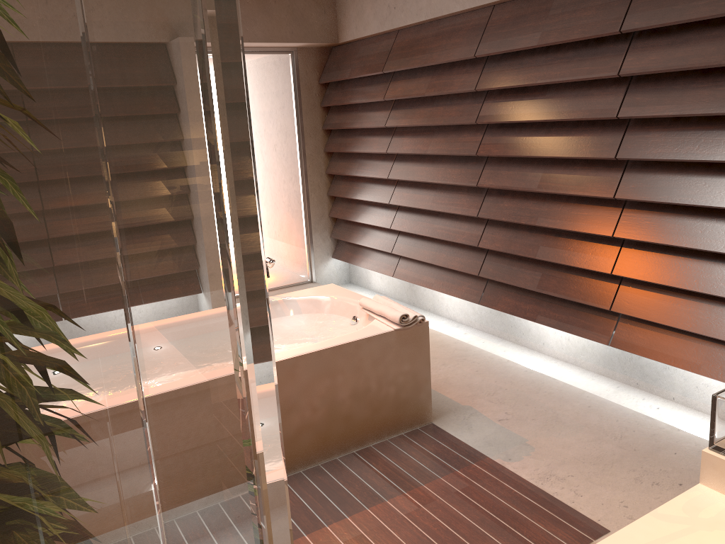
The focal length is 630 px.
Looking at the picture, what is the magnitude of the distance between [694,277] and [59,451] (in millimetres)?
2963

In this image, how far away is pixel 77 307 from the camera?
11.5 inches

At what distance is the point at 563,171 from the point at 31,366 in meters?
3.34

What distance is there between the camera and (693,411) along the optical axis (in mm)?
3038

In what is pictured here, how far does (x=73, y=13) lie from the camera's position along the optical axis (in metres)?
0.27

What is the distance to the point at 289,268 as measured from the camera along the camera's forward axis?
5506 millimetres

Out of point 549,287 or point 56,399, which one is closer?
point 56,399

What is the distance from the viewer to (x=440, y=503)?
91.5 inches

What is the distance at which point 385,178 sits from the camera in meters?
4.72

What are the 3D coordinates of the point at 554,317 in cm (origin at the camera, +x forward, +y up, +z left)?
(354, -26, -108)

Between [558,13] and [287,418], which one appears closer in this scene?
[287,418]

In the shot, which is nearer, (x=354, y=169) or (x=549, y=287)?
(x=549, y=287)

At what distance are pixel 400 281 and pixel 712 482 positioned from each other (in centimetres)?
383

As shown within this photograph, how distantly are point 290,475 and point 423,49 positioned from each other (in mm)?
2873

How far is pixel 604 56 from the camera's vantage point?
2997mm

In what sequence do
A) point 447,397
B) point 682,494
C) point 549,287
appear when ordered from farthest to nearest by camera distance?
point 549,287 → point 447,397 → point 682,494

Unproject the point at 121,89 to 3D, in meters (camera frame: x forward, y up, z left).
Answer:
(0.29, 0.08, 0.11)

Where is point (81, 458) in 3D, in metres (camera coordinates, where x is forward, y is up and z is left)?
(0.31, -0.09, 0.14)

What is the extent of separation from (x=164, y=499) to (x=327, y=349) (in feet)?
7.39

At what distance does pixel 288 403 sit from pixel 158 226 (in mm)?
2292

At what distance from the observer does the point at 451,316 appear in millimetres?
4599

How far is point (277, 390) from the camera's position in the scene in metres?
0.36

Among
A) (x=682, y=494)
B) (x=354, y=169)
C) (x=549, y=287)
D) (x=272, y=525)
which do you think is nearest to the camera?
(x=272, y=525)
